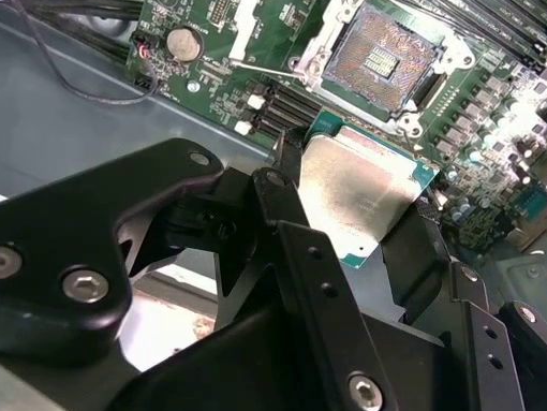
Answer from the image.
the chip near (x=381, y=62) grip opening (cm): 6
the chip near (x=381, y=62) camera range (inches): 11
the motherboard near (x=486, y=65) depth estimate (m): 0.27
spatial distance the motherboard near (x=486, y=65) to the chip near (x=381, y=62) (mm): 68
